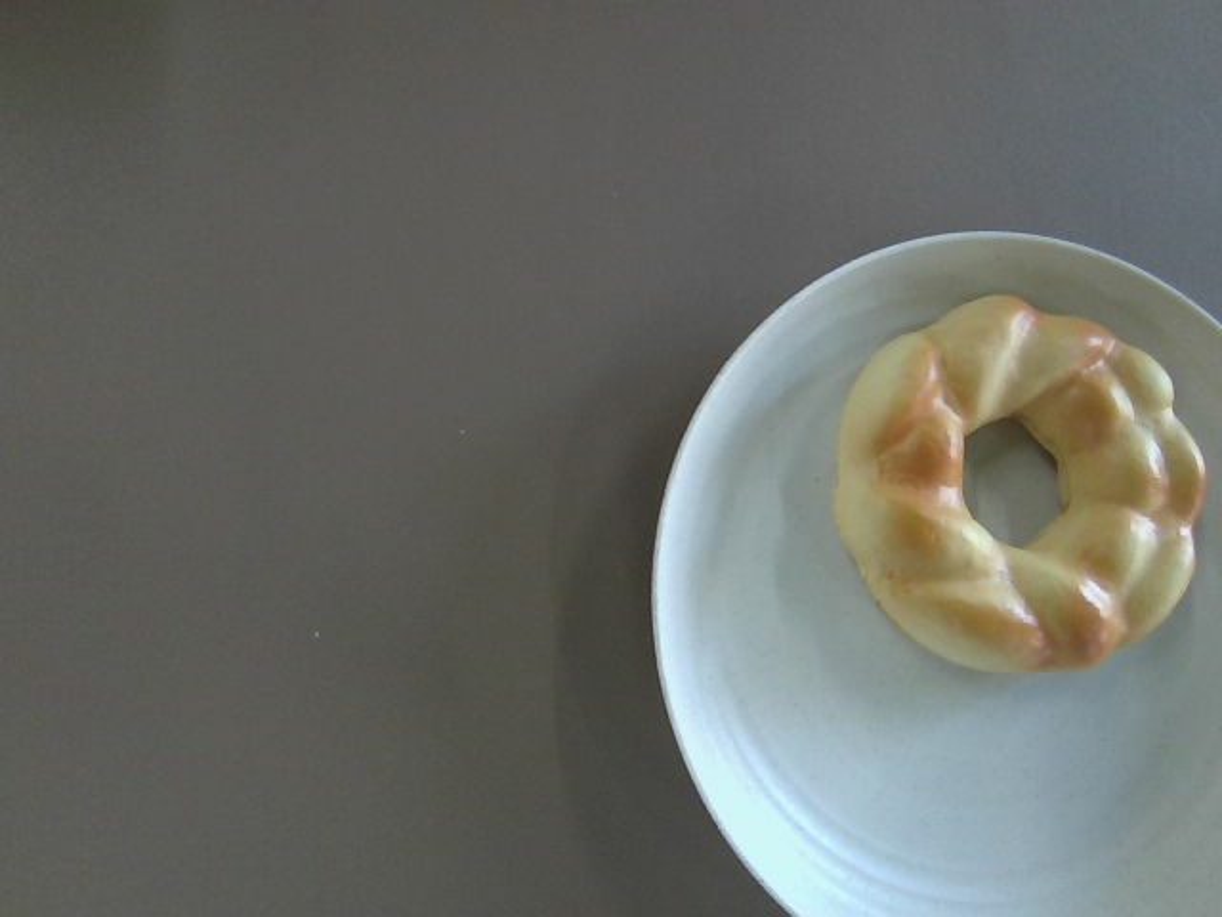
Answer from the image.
How far off is the donut located at (1062, 600) from whoever took this picture? Use centimetres.
=> 23.2
open gripper how much for the donut located at (1062, 600)? Use centimetres.
=> 10.0
